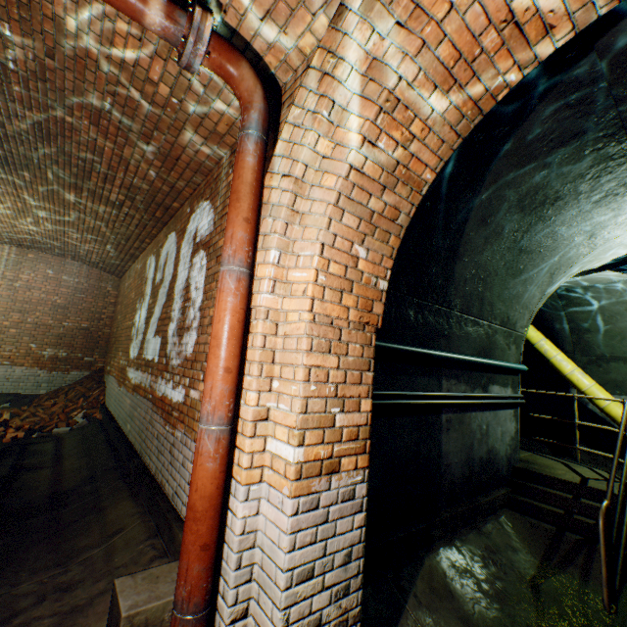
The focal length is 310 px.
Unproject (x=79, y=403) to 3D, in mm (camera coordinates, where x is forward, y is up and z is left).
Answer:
(8414, -2406, 6271)

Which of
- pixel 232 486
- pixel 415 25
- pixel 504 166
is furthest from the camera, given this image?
pixel 504 166

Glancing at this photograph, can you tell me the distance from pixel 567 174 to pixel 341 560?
14.4 ft

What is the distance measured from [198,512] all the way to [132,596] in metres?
0.65

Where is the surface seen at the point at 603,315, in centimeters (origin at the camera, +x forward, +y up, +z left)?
(794, -6, -736)

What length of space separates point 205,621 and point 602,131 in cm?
507

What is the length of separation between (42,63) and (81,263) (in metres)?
8.30

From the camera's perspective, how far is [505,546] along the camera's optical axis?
3.92 m

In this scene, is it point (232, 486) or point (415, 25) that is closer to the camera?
point (415, 25)

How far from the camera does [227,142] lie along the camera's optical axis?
11.3 ft

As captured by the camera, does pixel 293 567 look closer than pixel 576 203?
Yes

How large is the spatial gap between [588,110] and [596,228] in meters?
2.50

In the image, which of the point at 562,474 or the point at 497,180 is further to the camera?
the point at 562,474

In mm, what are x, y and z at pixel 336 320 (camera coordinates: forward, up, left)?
(2107, -49, -155)

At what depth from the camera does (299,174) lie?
2.03 meters

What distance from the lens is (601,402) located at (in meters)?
7.46

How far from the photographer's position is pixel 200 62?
2072 millimetres

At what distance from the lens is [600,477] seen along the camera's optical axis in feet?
16.3

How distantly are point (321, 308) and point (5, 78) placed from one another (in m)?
4.18

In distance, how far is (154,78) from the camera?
2922 millimetres

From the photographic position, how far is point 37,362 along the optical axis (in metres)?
9.04

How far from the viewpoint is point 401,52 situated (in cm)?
164

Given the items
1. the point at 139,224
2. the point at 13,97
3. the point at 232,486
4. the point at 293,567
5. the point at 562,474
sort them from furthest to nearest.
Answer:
1. the point at 139,224
2. the point at 562,474
3. the point at 13,97
4. the point at 232,486
5. the point at 293,567
